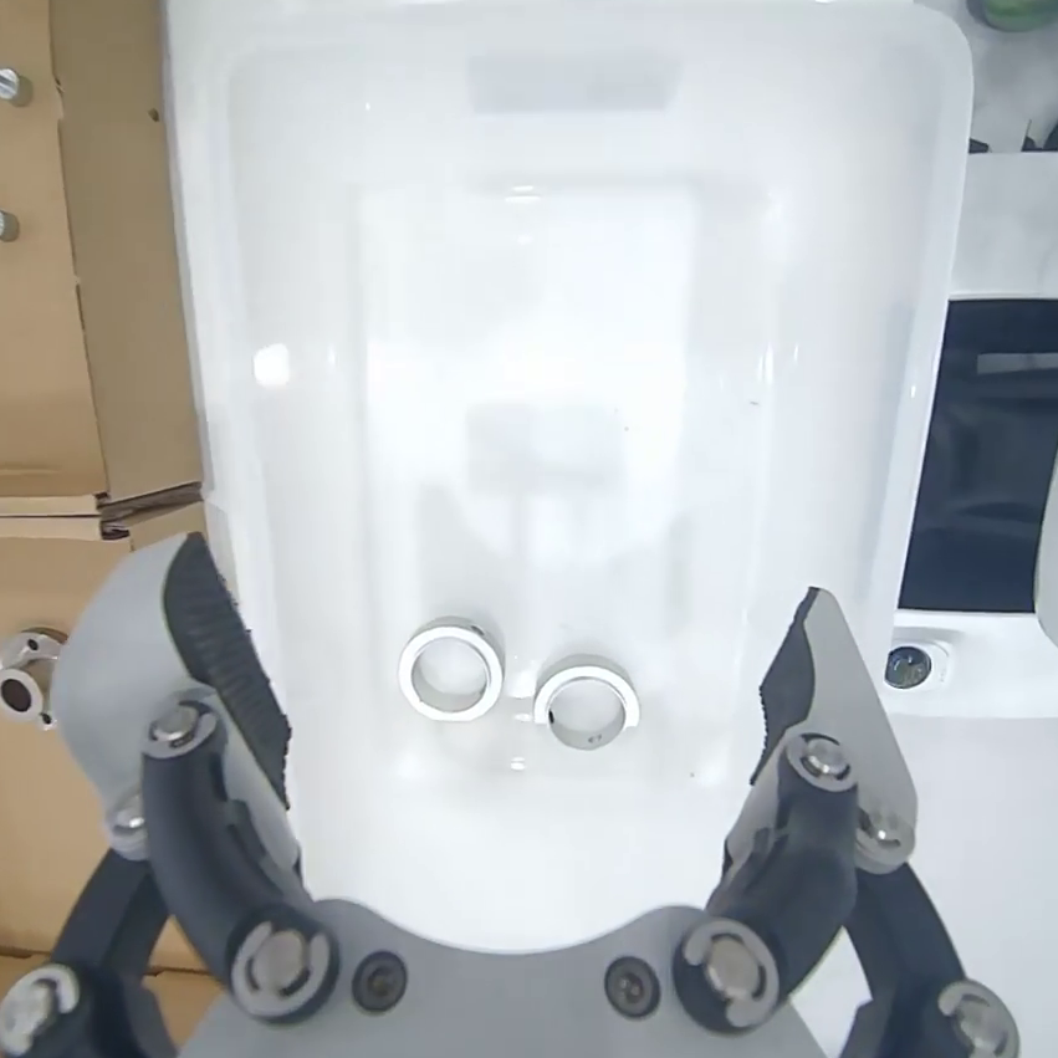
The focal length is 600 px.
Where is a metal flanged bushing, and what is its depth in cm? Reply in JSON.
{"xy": [450, 668], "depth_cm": 28.9}
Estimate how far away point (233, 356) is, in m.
0.259
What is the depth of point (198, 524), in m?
0.271
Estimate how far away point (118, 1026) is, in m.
0.065
